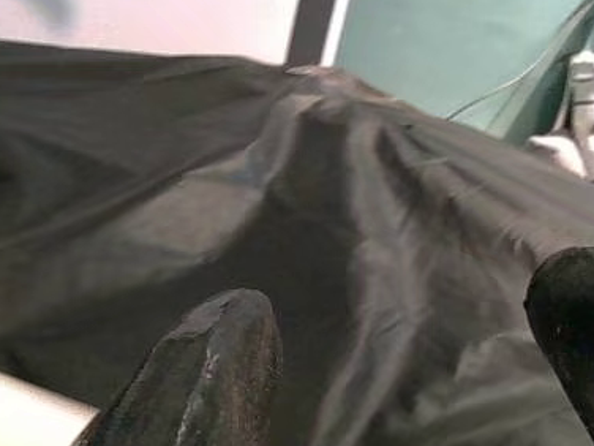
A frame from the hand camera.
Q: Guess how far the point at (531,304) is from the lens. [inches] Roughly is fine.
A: 4 inches
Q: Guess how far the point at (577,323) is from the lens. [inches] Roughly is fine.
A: 3 inches
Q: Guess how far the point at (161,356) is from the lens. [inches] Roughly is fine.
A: 3 inches
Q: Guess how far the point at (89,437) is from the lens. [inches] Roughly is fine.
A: 3 inches
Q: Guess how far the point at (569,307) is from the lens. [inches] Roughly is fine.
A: 4 inches
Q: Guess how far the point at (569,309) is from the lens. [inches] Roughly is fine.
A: 4 inches
